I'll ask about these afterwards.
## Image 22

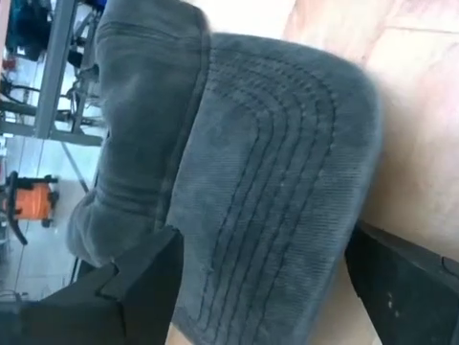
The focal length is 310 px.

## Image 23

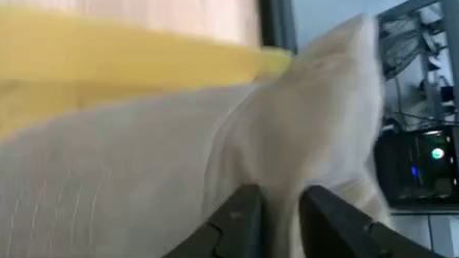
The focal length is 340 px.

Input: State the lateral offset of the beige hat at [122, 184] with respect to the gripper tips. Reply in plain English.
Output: Close to 2.1 inches left.
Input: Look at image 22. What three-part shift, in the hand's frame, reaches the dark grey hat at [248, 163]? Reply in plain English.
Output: 0.2 inches left, 0.9 inches up and 0.3 inches forward to get there.
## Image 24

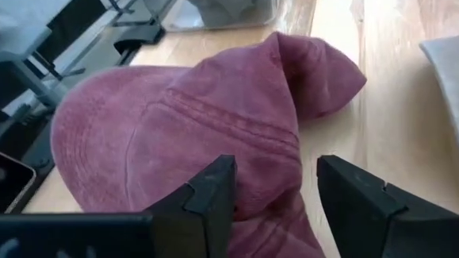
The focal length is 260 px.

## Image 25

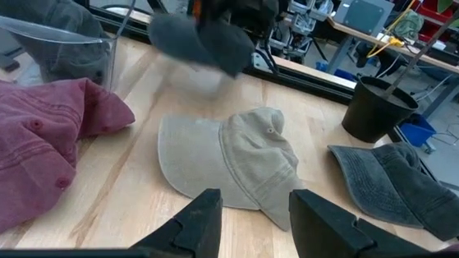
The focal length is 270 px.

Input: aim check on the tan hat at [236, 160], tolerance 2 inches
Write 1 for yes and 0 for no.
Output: 0
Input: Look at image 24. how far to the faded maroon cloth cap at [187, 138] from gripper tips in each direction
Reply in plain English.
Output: 1.6 inches left, 0.2 inches up and 0.4 inches forward.
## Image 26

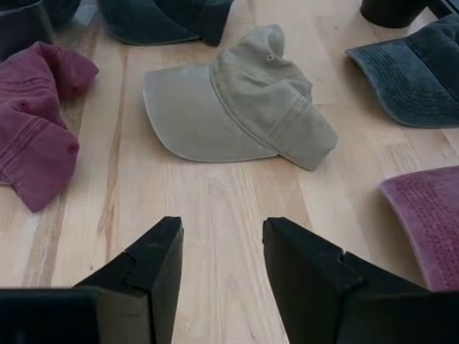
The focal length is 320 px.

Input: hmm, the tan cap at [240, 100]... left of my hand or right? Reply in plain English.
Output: Hmm, right.
